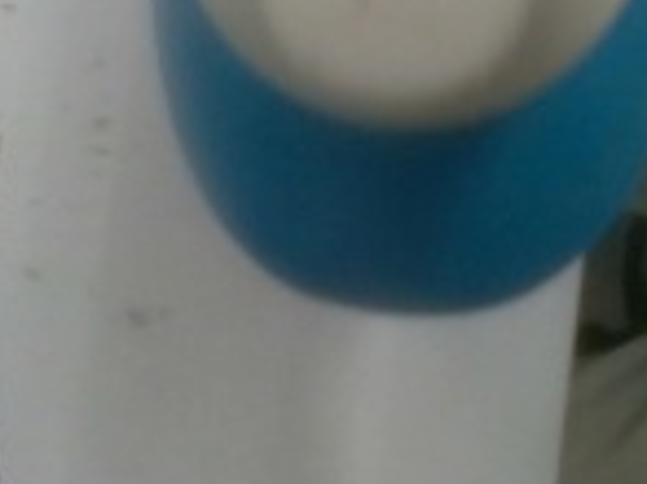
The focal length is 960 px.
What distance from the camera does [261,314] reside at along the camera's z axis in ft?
1.18

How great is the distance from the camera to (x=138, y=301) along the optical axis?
36.3 centimetres

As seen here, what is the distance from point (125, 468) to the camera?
36.2 cm

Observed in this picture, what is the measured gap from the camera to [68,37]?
1.204 feet

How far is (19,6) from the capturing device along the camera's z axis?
1.208 ft

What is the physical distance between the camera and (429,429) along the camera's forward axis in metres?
0.36

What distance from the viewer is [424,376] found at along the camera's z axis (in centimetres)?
35.7

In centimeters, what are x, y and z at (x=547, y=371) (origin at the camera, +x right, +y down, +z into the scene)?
(8.4, 4.9, 35.5)

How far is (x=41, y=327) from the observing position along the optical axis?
0.36 metres

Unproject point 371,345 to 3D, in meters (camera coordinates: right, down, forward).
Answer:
(0.018, 0.039, 0.358)

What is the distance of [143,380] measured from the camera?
1.188ft

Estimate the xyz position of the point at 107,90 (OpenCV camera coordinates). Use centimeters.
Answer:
(-8.2, -5.7, 36.6)
